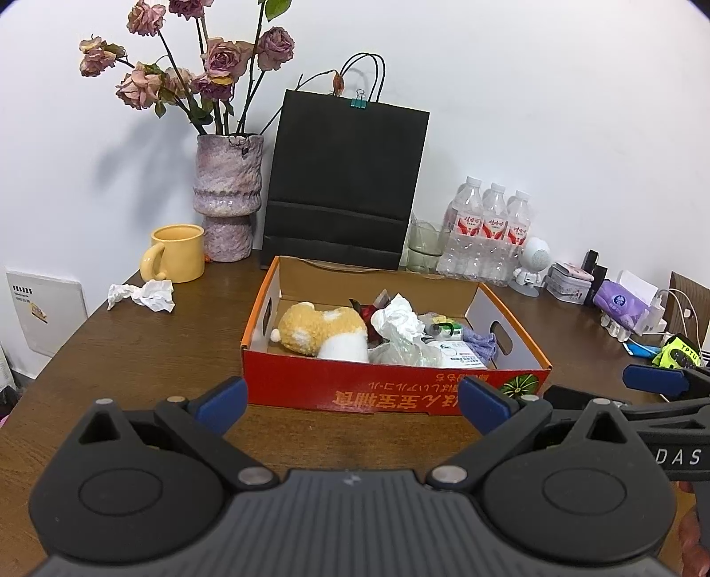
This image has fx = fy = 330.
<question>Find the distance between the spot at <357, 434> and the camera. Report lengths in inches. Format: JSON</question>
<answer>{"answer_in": 11.8}</answer>
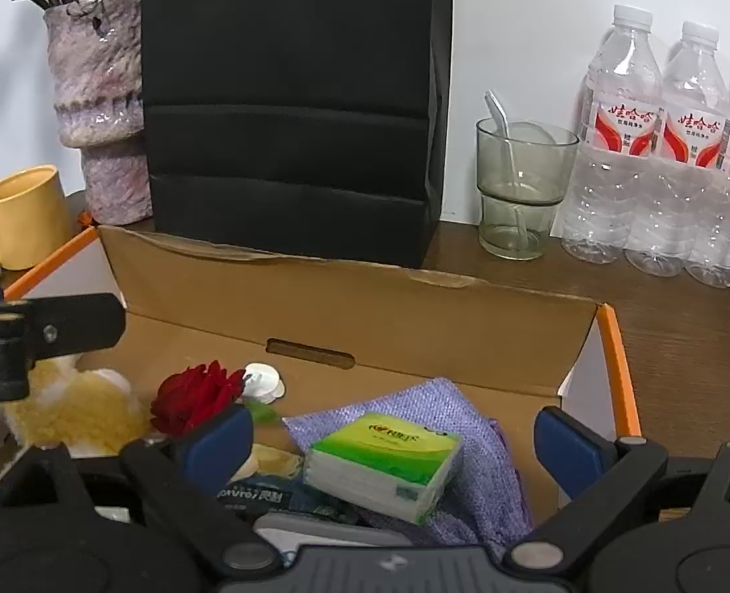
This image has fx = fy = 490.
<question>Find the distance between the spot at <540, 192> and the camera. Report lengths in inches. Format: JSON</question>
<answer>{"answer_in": 14.6}</answer>
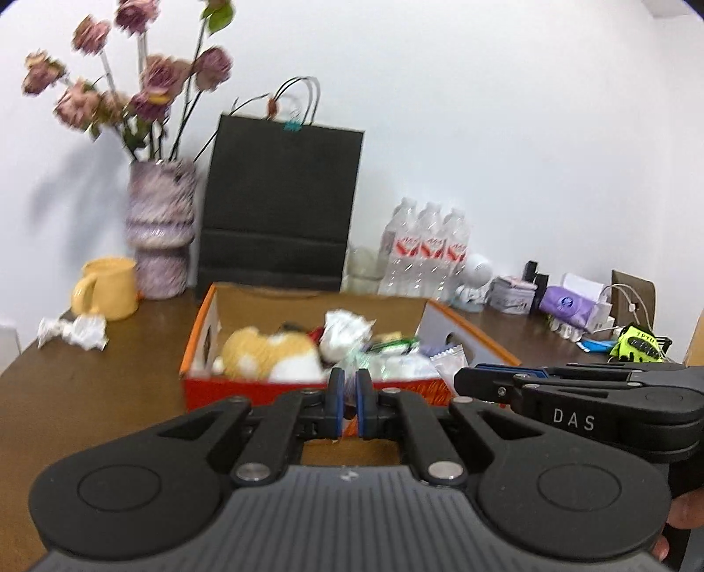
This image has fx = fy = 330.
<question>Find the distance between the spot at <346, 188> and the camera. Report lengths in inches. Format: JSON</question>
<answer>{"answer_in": 21.2}</answer>
